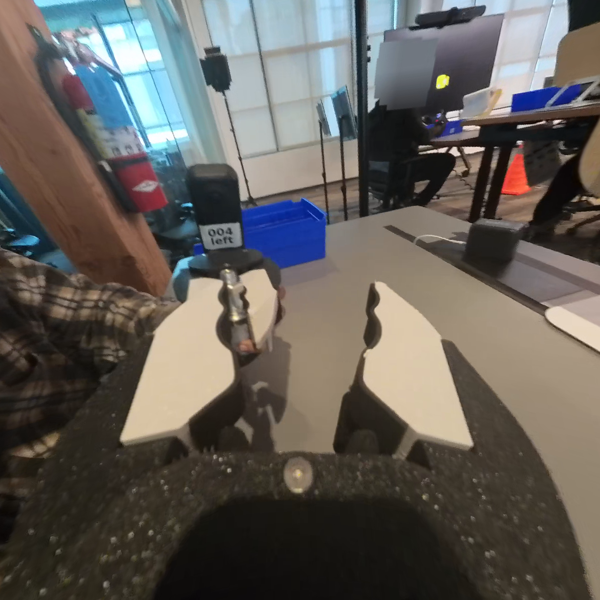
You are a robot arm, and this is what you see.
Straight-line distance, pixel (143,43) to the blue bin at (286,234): 4.82 metres.
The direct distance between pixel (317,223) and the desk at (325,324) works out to 0.24 metres.
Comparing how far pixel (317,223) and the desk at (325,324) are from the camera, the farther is pixel (317,223).
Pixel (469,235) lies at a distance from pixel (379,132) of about 2.06 metres.
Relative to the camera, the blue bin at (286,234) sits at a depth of 0.53 metres.
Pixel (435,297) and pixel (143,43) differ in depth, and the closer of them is pixel (435,297).
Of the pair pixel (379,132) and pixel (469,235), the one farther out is pixel (379,132).
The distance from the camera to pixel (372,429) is 0.07 metres.
